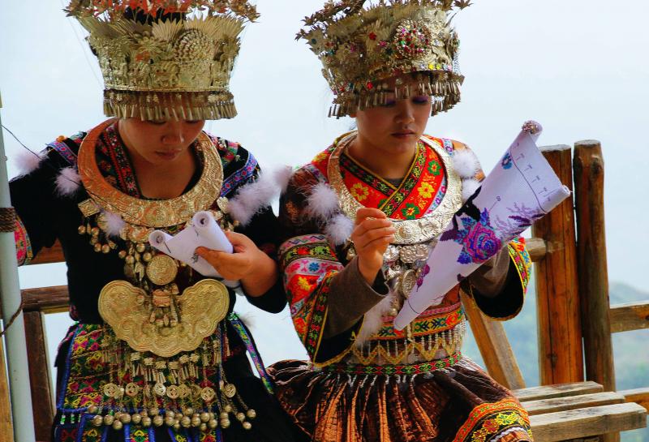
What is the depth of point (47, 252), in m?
6.027
